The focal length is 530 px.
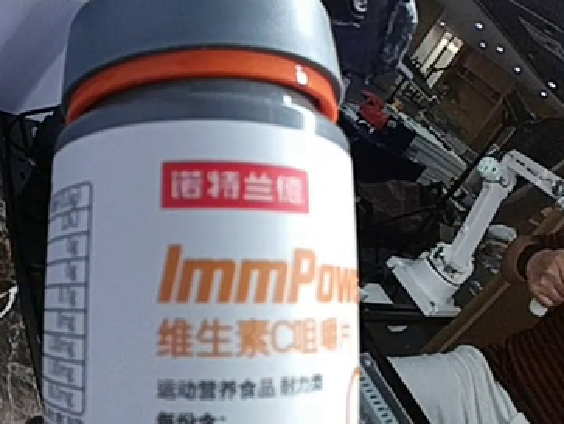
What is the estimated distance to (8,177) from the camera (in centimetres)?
59.4

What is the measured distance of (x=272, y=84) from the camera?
0.251ft

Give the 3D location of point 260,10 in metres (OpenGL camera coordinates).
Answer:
(-0.003, 0.030, -0.076)

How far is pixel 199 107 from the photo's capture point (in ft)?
0.227

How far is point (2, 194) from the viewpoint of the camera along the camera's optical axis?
0.570 m

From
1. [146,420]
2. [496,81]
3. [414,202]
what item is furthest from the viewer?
[496,81]

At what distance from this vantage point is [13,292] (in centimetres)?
47.6

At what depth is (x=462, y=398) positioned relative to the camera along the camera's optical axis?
3.224ft

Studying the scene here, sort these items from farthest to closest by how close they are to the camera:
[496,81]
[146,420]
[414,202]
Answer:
[496,81], [414,202], [146,420]

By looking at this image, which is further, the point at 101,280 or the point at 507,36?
the point at 507,36

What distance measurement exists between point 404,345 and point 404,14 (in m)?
0.921

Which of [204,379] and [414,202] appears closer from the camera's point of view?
[204,379]

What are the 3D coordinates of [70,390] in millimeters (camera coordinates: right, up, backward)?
(-28, -25, -66)

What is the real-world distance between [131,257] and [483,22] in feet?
17.622

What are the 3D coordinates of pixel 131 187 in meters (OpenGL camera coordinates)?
(-0.020, 0.003, -0.068)

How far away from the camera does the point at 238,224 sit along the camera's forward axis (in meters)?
0.068

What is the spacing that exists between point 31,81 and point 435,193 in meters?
3.829

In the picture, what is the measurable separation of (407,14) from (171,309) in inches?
3.14

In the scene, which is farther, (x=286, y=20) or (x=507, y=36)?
(x=507, y=36)

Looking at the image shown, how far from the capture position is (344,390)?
7.5cm

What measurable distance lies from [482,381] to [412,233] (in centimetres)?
274.2

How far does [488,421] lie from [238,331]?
3.445ft

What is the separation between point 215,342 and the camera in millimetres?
64
